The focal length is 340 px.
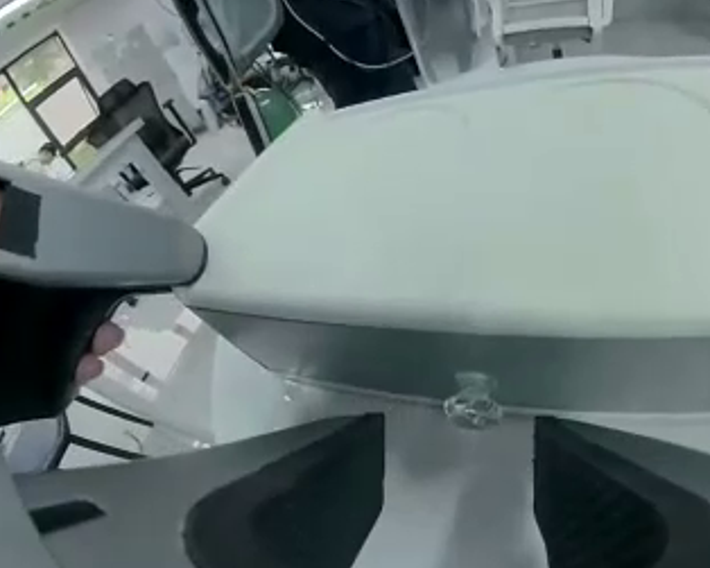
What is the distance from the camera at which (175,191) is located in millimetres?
918

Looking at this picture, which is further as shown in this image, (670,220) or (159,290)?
(159,290)

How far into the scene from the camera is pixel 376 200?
0.117 metres

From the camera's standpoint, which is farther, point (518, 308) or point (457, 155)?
point (457, 155)

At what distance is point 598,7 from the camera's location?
872 millimetres

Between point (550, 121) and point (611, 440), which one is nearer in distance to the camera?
point (611, 440)

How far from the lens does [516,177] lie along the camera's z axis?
9.4cm

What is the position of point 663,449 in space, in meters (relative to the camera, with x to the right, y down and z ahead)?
(0.065, 0.040, 0.052)

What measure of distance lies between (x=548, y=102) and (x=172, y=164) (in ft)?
9.137

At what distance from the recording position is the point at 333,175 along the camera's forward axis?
14.0cm

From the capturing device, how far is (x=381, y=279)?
9.4 cm

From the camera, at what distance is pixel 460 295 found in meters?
0.081

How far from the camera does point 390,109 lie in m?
0.161

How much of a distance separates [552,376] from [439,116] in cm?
11.6

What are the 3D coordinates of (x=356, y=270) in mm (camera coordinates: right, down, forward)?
(0, -4, 101)

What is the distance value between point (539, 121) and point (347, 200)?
7.9 centimetres

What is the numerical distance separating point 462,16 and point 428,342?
203 mm
